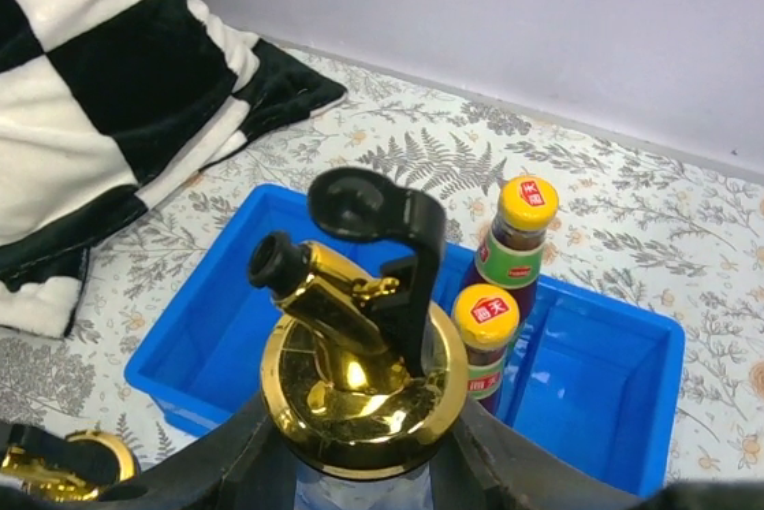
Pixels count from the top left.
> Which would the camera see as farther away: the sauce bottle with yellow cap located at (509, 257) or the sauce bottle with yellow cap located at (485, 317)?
the sauce bottle with yellow cap located at (509, 257)
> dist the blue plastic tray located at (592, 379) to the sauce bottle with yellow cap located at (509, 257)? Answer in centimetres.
about 18.3 centimeters
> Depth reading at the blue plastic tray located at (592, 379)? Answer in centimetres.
about 48.3 centimeters
